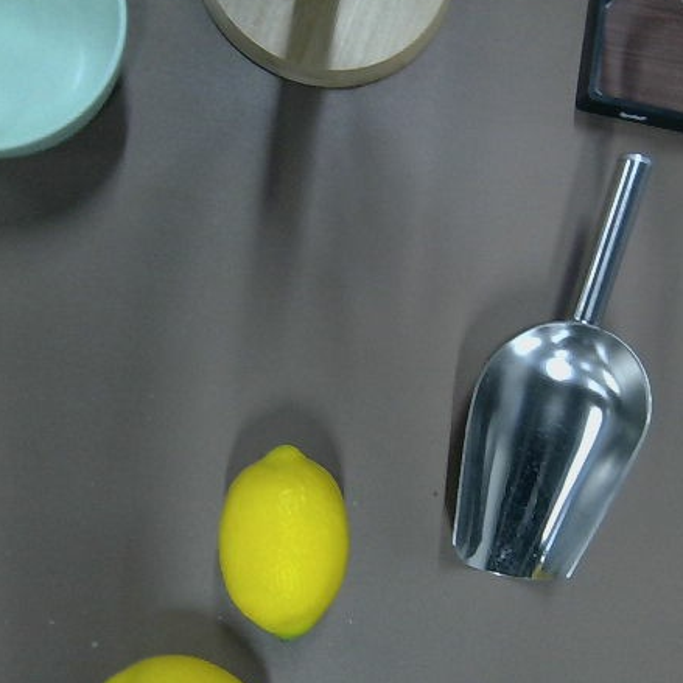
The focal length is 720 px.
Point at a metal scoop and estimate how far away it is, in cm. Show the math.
Position in the image: (560, 405)
Edges: (514, 339), (650, 407)
Apparent span = √((650 − 514)² + (407 − 339)²) = 152 px
True span ≈ 8.3 cm
Distance = focal length × true span / apparent span = 720 × 8.3 / 152 = 39.3 cm
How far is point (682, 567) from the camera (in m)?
0.426
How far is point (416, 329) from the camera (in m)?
0.412
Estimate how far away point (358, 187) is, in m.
0.413
